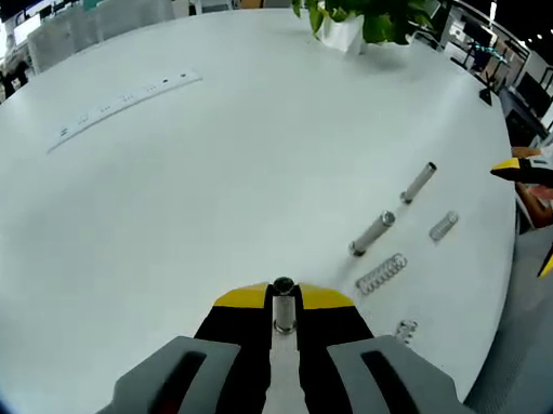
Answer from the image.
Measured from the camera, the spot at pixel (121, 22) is 19.1 inches away.
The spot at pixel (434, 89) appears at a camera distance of 18.7 inches.
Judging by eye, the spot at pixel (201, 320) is 5.8 inches from the camera.
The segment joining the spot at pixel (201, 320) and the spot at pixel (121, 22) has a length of 38.5 inches.
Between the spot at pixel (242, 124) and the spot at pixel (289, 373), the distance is 10.4 inches.
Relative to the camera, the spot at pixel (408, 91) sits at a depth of 16.3 inches.
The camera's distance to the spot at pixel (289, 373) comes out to 5.3 inches.
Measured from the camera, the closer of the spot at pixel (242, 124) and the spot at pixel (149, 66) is the spot at pixel (242, 124).
